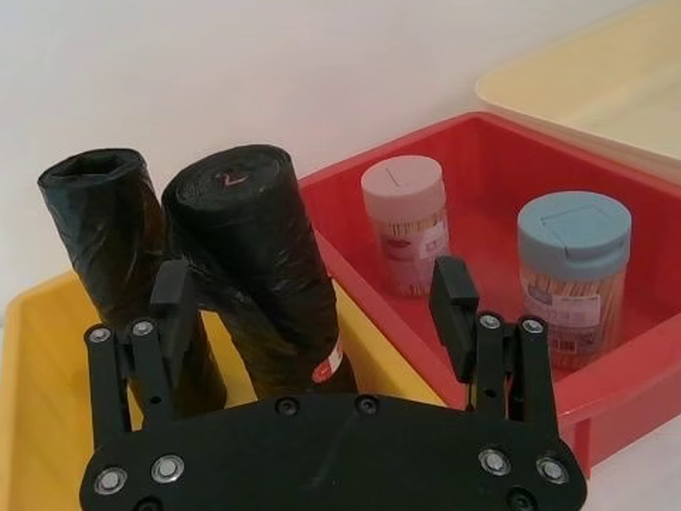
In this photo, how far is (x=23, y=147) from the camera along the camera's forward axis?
1.200 ft

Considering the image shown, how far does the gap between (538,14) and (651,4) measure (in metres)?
0.118

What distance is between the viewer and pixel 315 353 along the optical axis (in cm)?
23.2

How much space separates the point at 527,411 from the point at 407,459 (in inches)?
1.62

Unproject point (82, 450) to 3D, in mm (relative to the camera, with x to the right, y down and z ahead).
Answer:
(-145, 110, 307)

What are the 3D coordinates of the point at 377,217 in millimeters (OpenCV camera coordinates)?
(22, -24, 346)

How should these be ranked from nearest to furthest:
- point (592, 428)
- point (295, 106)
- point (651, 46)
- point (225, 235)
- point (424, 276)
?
point (225, 235) < point (592, 428) < point (424, 276) < point (295, 106) < point (651, 46)

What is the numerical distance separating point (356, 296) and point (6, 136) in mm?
268

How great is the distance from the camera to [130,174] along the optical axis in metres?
0.234

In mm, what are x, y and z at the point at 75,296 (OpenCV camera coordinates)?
(-175, 27, 356)

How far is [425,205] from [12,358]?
0.810 feet

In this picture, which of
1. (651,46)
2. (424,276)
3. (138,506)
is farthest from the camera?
(651,46)

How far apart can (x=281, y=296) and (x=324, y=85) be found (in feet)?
0.982

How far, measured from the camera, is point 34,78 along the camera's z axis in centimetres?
35.2

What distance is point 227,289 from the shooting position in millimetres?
205

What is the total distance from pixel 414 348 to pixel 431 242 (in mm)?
124

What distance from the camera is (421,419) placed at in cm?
11.7

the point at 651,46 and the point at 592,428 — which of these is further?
the point at 651,46

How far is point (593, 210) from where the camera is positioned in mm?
276

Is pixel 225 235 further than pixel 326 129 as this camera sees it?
No

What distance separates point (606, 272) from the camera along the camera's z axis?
0.265 meters

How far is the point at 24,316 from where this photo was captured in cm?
33.2

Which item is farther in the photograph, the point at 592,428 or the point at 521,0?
the point at 521,0
